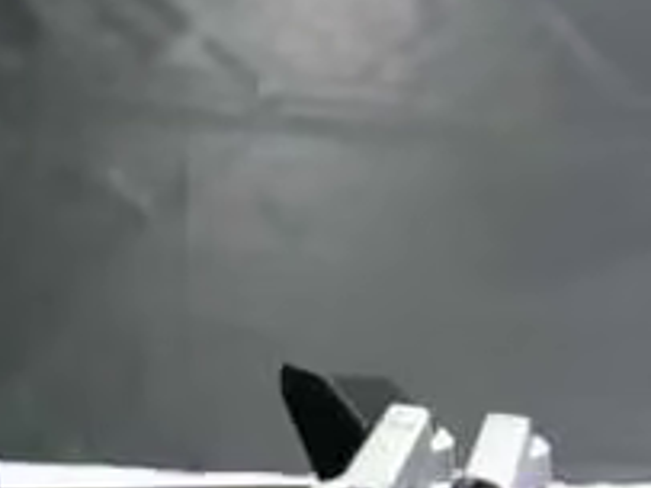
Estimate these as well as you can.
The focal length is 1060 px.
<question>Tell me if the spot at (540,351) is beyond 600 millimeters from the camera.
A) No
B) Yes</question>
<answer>A</answer>
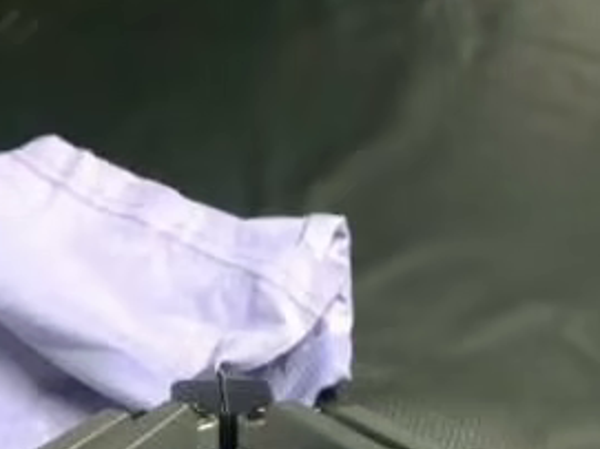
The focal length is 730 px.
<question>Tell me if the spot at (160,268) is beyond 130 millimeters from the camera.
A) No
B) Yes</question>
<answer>B</answer>
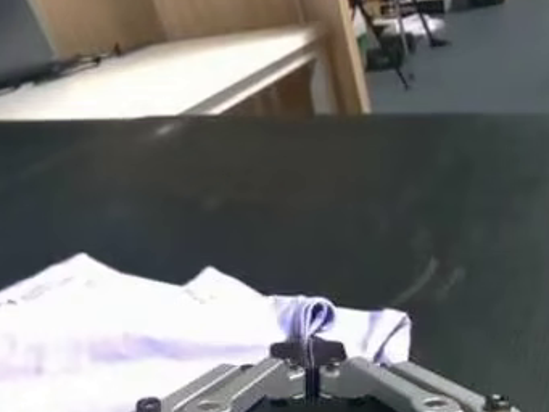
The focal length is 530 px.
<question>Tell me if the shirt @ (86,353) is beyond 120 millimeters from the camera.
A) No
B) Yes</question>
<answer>B</answer>
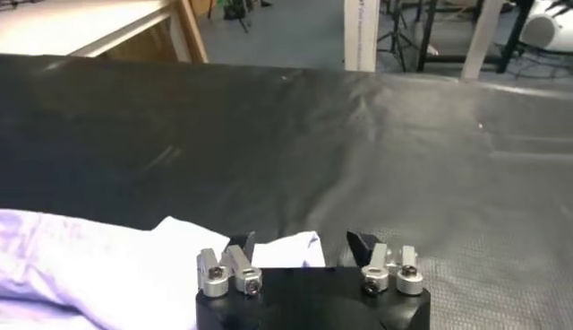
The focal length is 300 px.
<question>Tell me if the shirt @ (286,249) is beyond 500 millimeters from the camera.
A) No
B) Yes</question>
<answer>A</answer>
